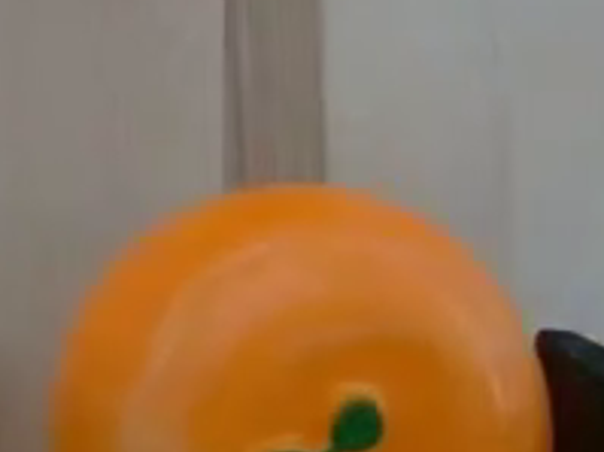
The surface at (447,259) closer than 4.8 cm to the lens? no
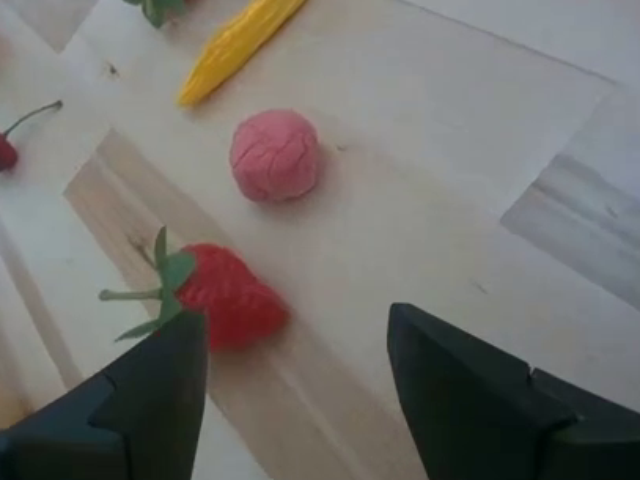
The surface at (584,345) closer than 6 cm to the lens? no
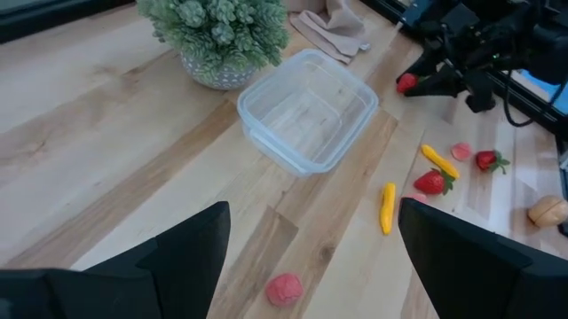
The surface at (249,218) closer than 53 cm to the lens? yes
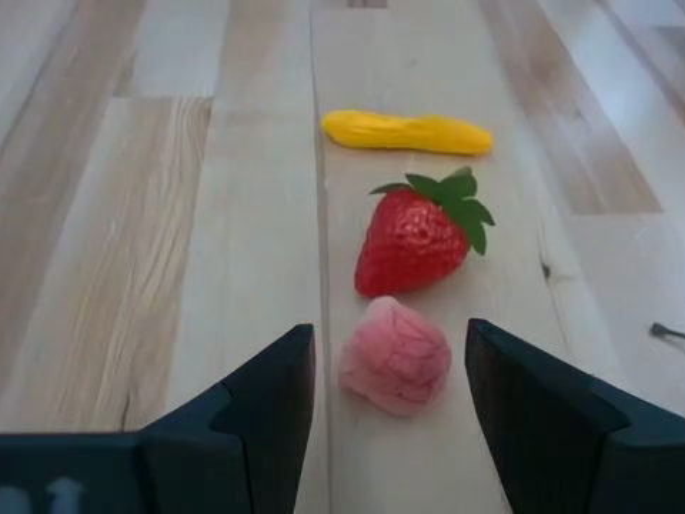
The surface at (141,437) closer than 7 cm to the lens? yes
